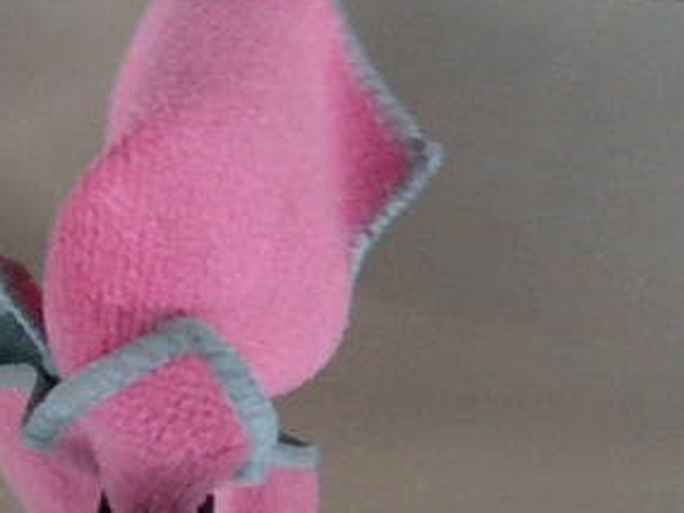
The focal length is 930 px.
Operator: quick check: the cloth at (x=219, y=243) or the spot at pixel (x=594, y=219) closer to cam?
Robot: The cloth at (x=219, y=243).
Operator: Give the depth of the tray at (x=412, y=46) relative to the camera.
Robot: This photo doesn't show any tray.
